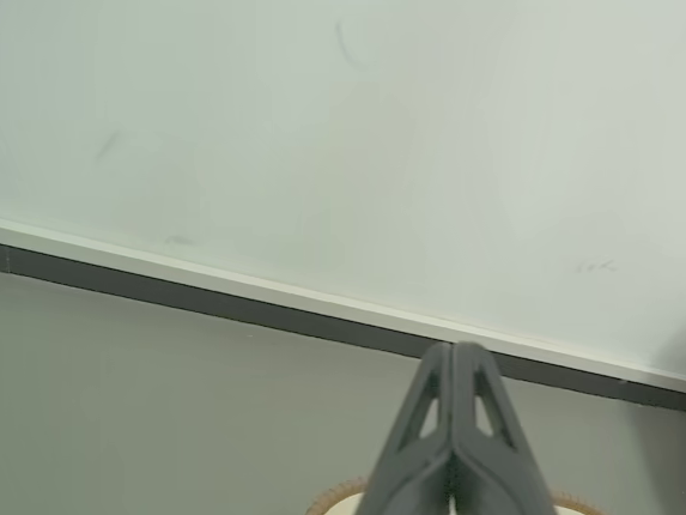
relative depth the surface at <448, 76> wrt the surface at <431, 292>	-132 millimetres
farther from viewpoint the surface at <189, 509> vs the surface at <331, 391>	the surface at <331, 391>
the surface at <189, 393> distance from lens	627 millimetres
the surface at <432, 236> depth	663 millimetres
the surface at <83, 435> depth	559 millimetres
